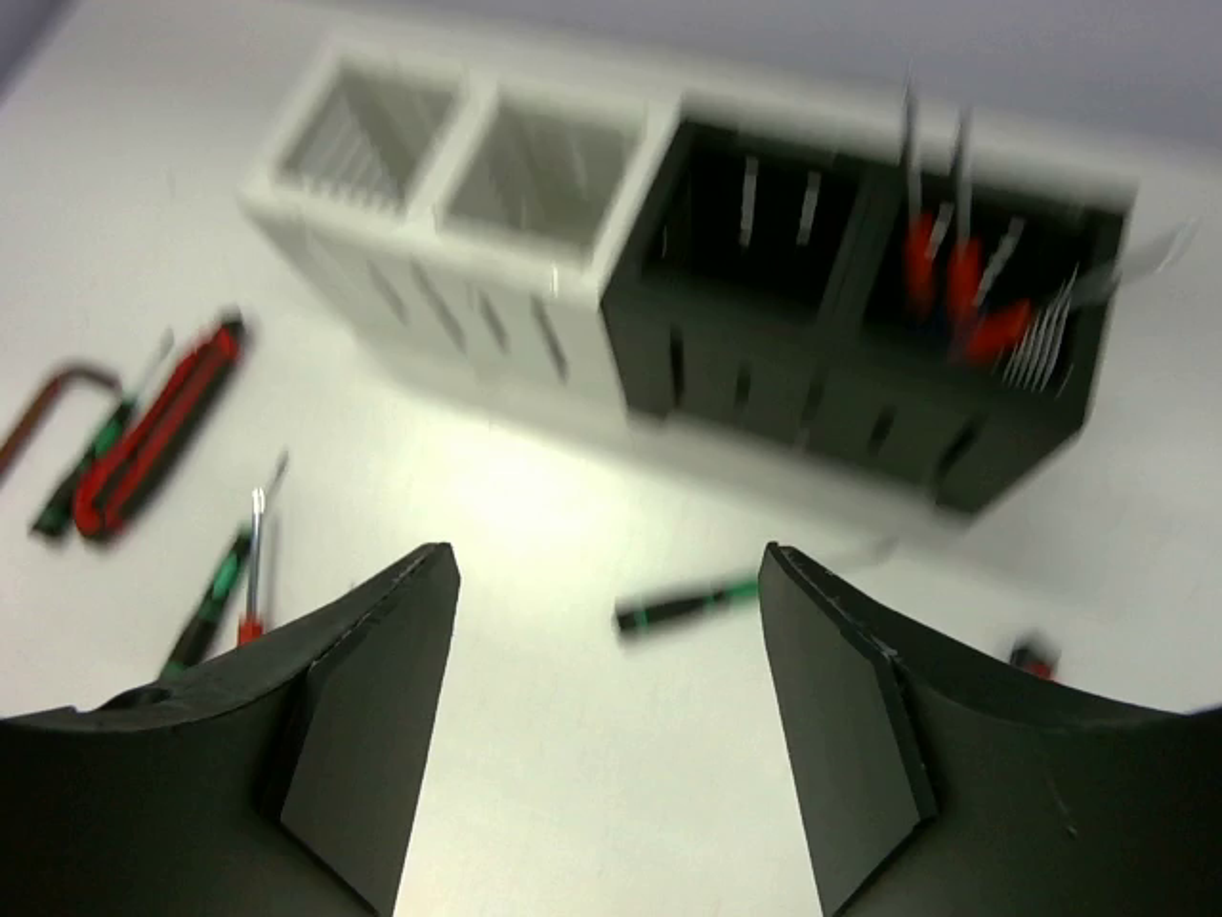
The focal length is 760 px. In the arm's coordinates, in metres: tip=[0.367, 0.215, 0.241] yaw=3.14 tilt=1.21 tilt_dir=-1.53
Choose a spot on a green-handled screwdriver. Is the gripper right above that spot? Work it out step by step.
Green-handled screwdriver: pixel (688, 608)
Where the gripper would land: (670, 663)
Error right in the image ≈ 0.010 m
Error up in the image ≈ 0.025 m
Image right, in the arm's axes = (cos(yaw), sin(yaw)) = (cos(3.14), sin(3.14)) = (-1.000, 0.002)
Image up, in the arm's axes = (-sin(yaw), cos(yaw)) = (-0.002, -1.000)
Move = error right * image right + error up * image up = 0.010 * (-1.000, 0.002) + 0.025 * (-0.002, -1.000) = (-0.010, -0.025) m
Target = tip + move = (0.367, 0.215) + (-0.010, -0.025) = (0.357, 0.190) m
Distance to move = sqrt((-0.010)^2 + (-0.025)^2) = 0.027 m
Lined up (within 0.02 m)? 0.027 >= 0.02, so no
